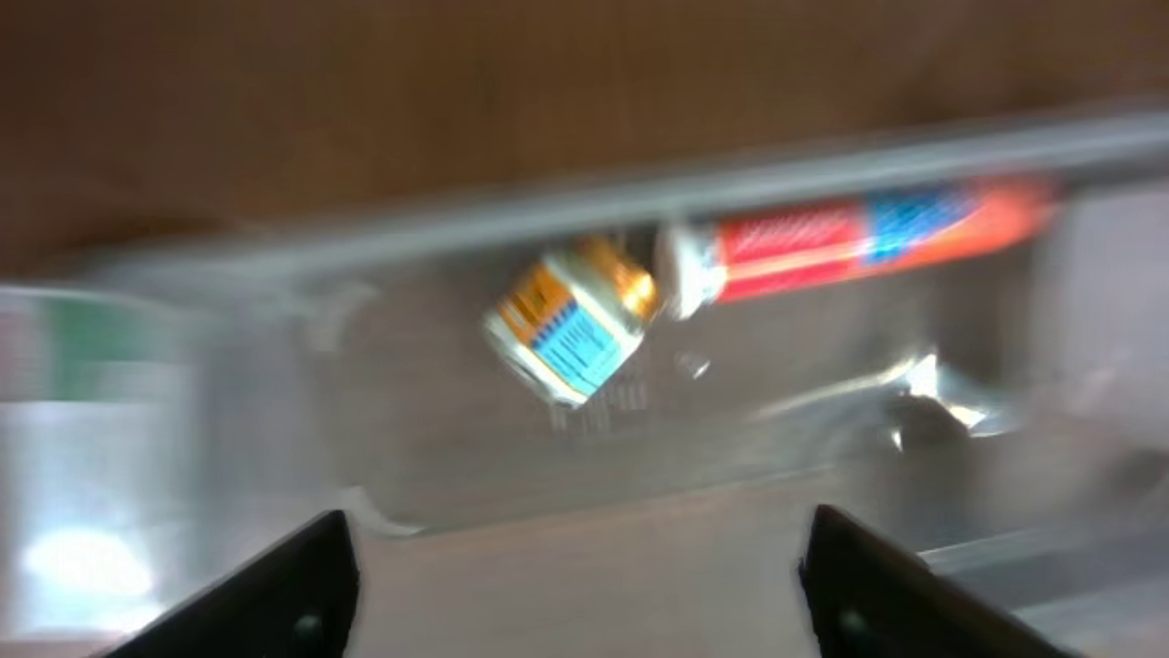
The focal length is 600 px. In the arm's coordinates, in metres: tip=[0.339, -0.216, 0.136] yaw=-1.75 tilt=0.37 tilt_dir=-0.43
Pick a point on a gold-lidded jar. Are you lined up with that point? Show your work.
Gold-lidded jar: at (570, 320)
Where the gripper would land: (551, 384)
Offset right in the picture ≈ 0.006 m
Offset up in the picture ≈ 0.025 m
Picture right, in the arm's axes = (cos(yaw), sin(yaw)) = (cos(-1.75), sin(-1.75)) = (-0.178, -0.984)
Picture up, in the arm's axes = (-sin(yaw), cos(yaw)) = (0.984, -0.178)
Move = offset right × picture right + offset up × picture up = 0.006 × (-0.178, -0.984) + 0.025 × (0.984, -0.178) = (0.024, -0.010) m
Target = tip + move = (0.339, -0.216) + (0.024, -0.010) = (0.363, -0.226) m
Distance to move = √(0.024² + (-0.010)²) = 0.026 m
Lined up (within 0.02 m)? 0.026 ≥ 0.02, so no
